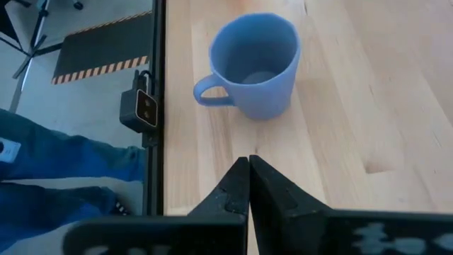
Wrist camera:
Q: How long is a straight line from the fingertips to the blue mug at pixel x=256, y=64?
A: About 21.1 centimetres.
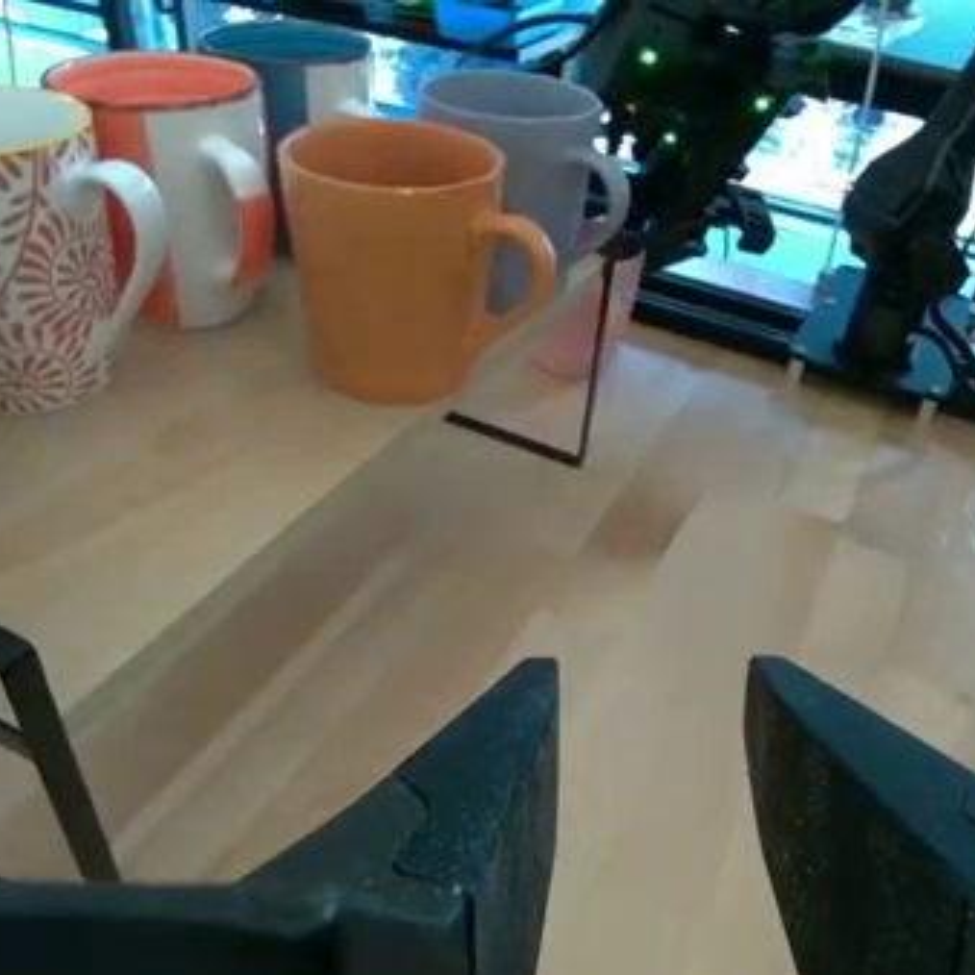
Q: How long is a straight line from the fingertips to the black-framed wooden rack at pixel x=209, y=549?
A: About 25.1 centimetres.
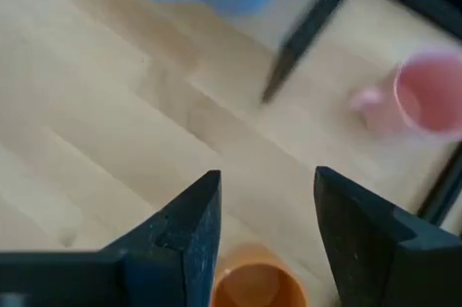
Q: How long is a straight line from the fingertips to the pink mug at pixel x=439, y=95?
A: About 32.0 centimetres.
